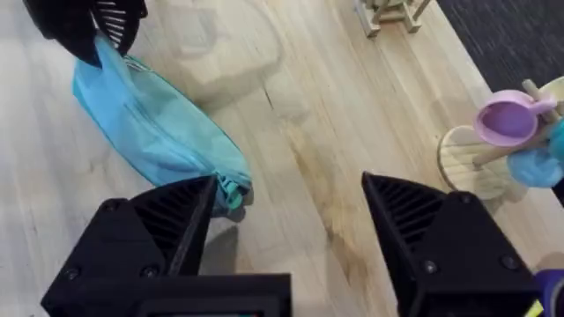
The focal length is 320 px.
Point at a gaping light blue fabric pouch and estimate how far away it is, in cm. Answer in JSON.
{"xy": [169, 140], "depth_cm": 28.1}
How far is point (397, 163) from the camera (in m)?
0.41
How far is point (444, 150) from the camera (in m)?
0.41
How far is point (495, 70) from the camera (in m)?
1.65
